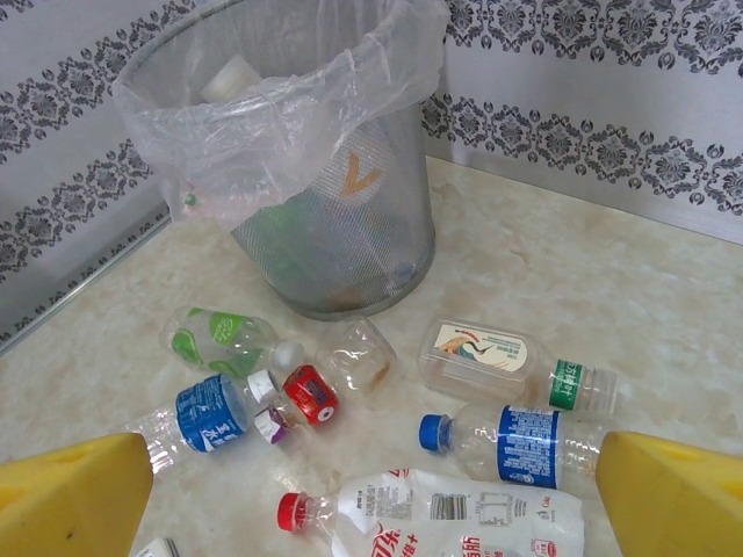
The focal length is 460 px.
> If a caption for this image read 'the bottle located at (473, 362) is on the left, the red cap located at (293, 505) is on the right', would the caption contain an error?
yes
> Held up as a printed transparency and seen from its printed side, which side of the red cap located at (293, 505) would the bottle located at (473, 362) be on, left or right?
right
